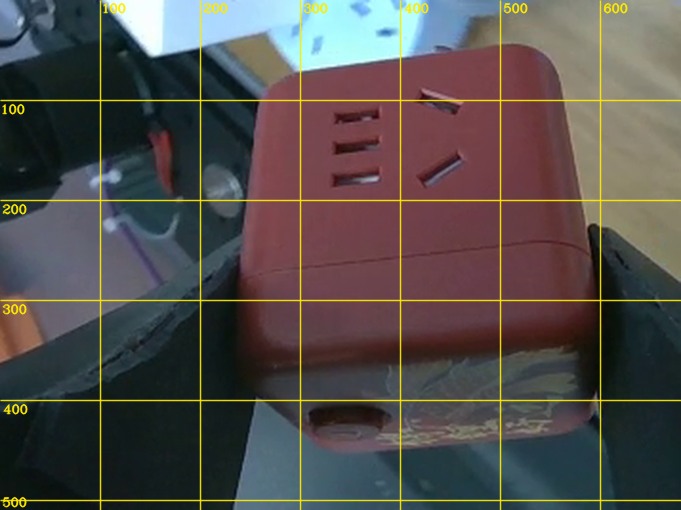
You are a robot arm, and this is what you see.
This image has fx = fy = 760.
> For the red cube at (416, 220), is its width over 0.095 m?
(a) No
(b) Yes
a
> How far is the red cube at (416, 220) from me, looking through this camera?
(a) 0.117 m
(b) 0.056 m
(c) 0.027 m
a
